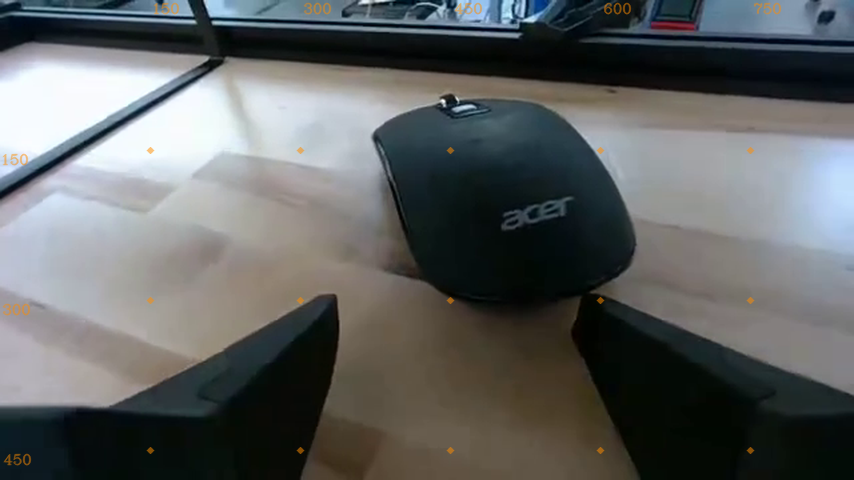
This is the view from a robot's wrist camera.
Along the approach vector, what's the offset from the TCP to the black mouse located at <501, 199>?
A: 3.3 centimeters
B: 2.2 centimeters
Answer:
A: 3.3 centimeters
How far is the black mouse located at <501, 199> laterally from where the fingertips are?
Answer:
1.3 centimeters to the right
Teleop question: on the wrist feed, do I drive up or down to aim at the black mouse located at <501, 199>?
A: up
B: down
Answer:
A: up
